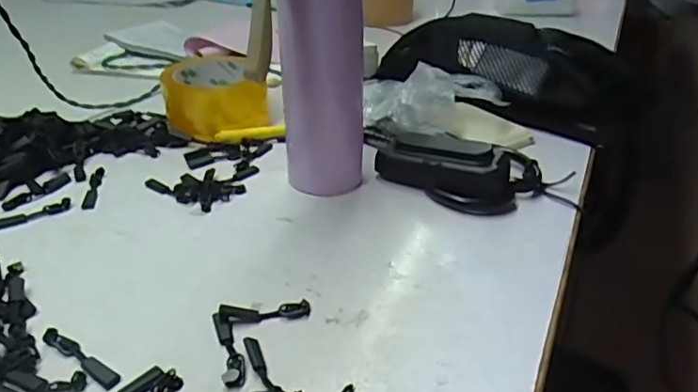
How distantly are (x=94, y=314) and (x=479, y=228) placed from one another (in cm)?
27.1

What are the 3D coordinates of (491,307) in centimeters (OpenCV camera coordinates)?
(9.0, 7.1, 35.2)

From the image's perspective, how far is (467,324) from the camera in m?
0.34

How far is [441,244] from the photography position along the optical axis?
39.9 cm

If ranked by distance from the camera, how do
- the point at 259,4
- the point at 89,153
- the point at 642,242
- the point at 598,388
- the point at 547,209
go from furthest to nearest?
1. the point at 642,242
2. the point at 598,388
3. the point at 89,153
4. the point at 547,209
5. the point at 259,4

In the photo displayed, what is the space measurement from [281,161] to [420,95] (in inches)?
5.64

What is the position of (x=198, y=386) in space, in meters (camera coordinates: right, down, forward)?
(-0.080, 0.102, 0.296)

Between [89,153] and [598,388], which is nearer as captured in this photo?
[89,153]

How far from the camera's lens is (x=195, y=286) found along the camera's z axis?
1.199 feet

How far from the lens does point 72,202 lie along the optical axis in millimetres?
444

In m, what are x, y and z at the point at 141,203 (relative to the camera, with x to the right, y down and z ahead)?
(-0.168, 0.006, 0.451)

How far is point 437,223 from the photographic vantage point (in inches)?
16.76

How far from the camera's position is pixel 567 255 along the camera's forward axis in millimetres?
389

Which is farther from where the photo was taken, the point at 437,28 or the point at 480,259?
the point at 437,28

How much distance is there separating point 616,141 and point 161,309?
0.46m

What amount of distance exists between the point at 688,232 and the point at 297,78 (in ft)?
1.69

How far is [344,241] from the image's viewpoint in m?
0.40

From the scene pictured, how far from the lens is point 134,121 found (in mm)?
563

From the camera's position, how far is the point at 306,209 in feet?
1.47

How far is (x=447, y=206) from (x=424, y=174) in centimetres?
3.4

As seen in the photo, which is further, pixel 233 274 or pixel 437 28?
pixel 437 28

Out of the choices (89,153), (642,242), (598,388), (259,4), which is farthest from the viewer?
(642,242)

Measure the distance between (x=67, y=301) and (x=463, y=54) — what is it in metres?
0.46
